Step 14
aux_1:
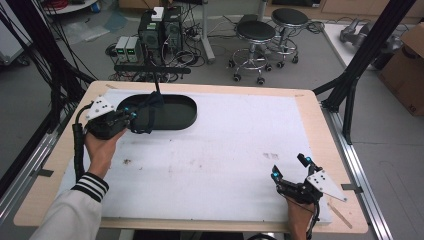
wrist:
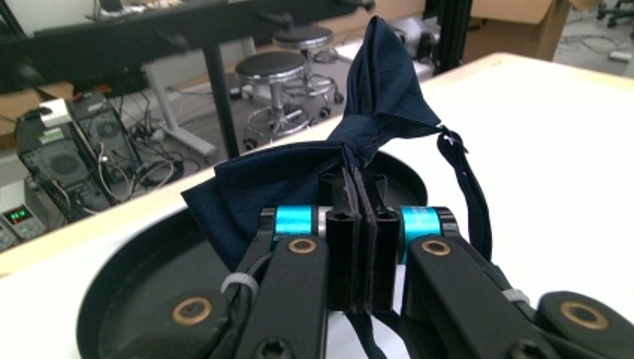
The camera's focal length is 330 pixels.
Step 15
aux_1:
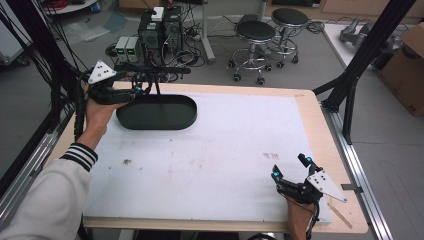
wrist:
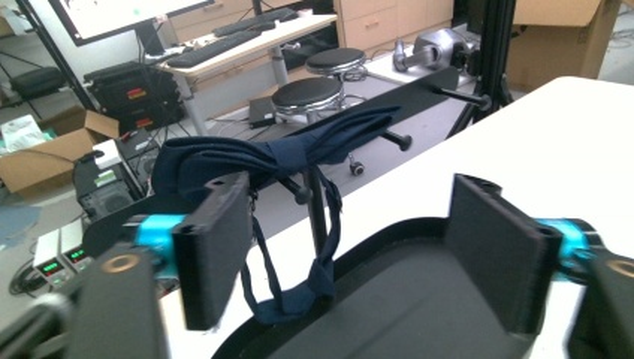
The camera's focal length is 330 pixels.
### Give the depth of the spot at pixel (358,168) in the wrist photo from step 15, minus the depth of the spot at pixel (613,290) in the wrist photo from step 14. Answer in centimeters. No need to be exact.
143

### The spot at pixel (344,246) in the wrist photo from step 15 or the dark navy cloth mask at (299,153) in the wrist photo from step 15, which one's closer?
dark navy cloth mask at (299,153) in the wrist photo from step 15

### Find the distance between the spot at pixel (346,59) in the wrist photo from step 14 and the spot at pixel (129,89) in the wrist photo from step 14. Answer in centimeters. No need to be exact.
172

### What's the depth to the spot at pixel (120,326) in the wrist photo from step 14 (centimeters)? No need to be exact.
24

